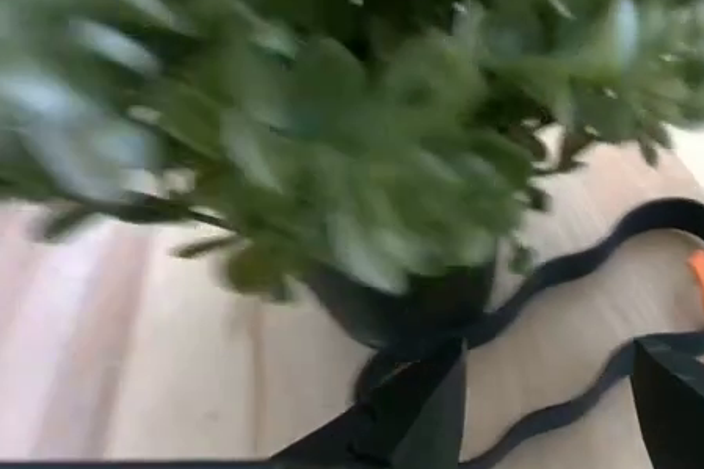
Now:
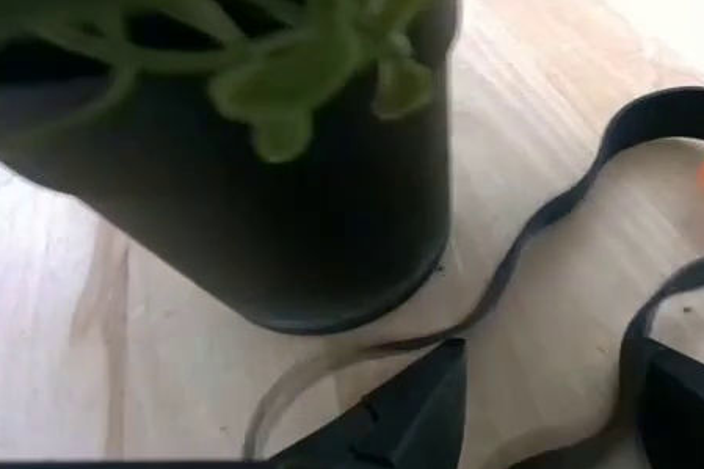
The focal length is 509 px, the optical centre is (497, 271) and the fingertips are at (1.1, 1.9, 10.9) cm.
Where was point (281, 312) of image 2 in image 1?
[376, 334]
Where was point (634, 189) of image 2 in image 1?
[630, 270]
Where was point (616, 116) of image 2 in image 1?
[626, 217]
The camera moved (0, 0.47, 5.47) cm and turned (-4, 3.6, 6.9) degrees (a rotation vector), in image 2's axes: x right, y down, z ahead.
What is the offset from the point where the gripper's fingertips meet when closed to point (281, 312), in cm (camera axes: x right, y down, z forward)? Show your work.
Match in image 1: (376, 334)
Lens distortion: small
Without the rotation = (376, 334) rotated by (4, -3.6, -6.9) degrees = (349, 315)
Disparity in x = 349 − 281 = 68 px
Pixels from centre = 349 − 497 = -148 px
Depth = (focal length × move right − pixels from centre × move ahead) / disparity = (509 × 0 − (-148) × 5.47) / 68 = (0 − (-809.56)) / 68 = 809.56 / 68 = 11.9 cm
Right of the camera = (x − centre x) × depth / focal length = (281 − 497) × 11.9 / 509 = -5.0 cm
Down from the camera = (y − centre y) × depth / focal length = (312 − 271) × 11.9 / 509 = 1.0 cm
Offset = (right, down, depth) − fingertips = (-5.0, 1.0, 11.9) − (1.1, 1.9, 10.9) = (-6.1, -0.9, 1.0) cm
Between the fingers? no
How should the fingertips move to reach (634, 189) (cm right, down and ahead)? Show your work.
Match in image 1: (630, 270)
Lens distortion: small
Without the rotation = (630, 270) rotated by (4, -3.6, -6.9) degrees = (594, 221)
Disparity in x = 594 − 634 = -40 px
Pixels from centre = 594 − 497 = 97 px
Depth = (focal length × move right − pixels from centre × move ahead) / disparity = (509 × 0 − 97 × 5.47) / (-40) = (0 − 530.59) / (-40) = -530.59 / (-40) = 13.3 cm
Right of the camera = (x − centre x) × depth / focal length = (634 − 497) × 13.3 / 509 = 3.6 cm
Down from the camera = (y − centre y) × depth / focal length = (189 − 271) × 13.3 / 509 = -2.1 cm
Offset = (right, down, depth) − fingertips = (3.6, -2.1, 13.3) − (1.1, 1.9, 10.9) = (2.5, -4.0, 2.4) cm
Between the fingers? no
